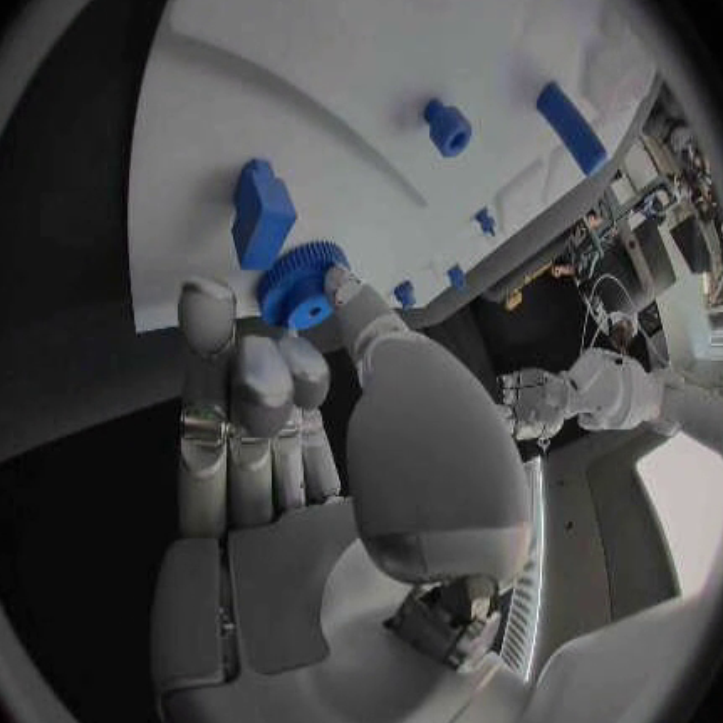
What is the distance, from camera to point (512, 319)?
93.45 inches

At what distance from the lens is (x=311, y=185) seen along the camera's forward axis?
81 mm

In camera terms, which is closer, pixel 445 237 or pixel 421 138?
pixel 421 138

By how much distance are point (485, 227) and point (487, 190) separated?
0.105ft

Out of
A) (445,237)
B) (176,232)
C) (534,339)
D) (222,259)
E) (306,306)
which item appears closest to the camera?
(176,232)

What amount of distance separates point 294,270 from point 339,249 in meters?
0.03

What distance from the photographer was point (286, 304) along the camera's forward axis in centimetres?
12.3

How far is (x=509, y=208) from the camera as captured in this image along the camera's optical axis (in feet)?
0.57

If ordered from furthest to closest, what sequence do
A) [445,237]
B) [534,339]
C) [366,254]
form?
[534,339] → [445,237] → [366,254]

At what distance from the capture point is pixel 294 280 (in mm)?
115

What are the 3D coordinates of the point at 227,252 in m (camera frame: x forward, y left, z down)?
(0.084, 0.058, -0.039)

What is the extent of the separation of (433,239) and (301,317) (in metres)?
0.13

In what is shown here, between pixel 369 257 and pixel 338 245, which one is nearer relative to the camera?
pixel 338 245

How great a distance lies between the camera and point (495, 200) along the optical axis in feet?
0.55

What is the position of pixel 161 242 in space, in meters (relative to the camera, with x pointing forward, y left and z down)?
(0.058, 0.071, -0.036)

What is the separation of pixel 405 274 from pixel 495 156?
120mm

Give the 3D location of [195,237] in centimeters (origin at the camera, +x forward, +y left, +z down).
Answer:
(6.6, 6.2, -3.8)

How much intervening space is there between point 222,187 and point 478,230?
23.8cm

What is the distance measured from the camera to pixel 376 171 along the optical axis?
0.09 metres

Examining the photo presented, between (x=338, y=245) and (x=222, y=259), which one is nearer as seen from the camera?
(x=222, y=259)

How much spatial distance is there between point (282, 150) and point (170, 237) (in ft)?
0.16

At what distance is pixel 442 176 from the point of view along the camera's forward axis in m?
0.11

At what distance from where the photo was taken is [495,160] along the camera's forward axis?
0.12 m
